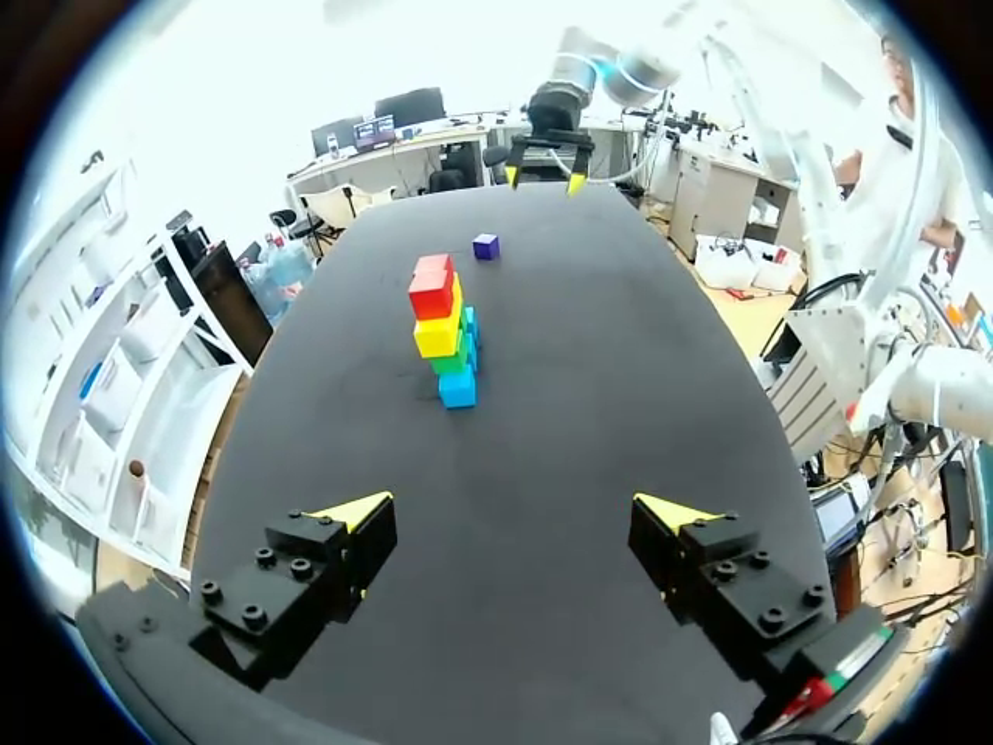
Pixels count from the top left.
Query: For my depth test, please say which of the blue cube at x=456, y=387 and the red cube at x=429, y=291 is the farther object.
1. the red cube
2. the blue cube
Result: 2.
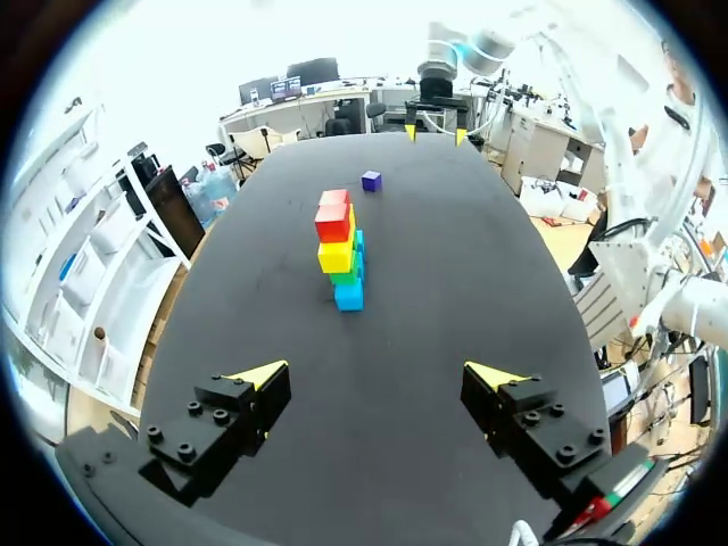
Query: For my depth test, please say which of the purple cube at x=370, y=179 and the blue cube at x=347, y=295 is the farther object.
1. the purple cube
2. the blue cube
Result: 1.
